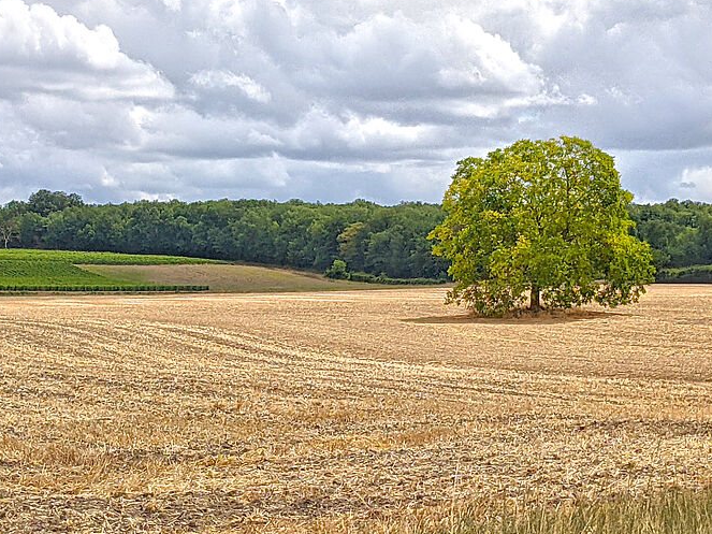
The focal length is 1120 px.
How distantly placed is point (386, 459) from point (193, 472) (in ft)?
8.33

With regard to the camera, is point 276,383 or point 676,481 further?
point 276,383

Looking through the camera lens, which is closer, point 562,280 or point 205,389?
point 205,389

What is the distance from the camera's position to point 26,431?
57.9ft

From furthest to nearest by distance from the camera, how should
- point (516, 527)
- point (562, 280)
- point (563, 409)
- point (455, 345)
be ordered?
point (562, 280) → point (455, 345) → point (563, 409) → point (516, 527)

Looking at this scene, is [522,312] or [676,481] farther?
[522,312]

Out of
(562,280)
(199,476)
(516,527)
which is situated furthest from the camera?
(562,280)

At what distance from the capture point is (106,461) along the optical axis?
597 inches

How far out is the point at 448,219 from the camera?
54258 millimetres

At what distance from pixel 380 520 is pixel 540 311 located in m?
42.7

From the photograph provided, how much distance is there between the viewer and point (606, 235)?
51937 millimetres

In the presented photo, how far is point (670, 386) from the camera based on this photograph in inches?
987

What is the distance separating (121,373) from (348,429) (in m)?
8.96

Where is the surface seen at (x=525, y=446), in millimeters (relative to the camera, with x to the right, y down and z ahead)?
(2407, 2545, 15889)

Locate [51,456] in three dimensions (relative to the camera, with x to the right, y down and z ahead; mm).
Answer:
(-4197, 2601, 15409)

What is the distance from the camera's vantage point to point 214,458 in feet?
51.1

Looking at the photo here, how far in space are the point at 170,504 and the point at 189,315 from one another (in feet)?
129

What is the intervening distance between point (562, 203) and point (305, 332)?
663 inches

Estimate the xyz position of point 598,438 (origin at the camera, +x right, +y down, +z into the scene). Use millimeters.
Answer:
(3548, 2512, 16375)

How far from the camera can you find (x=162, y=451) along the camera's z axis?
1604 cm

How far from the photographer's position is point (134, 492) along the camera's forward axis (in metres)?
13.0

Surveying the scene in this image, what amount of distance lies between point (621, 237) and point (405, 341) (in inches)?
718

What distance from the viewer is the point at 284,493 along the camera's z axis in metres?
12.9
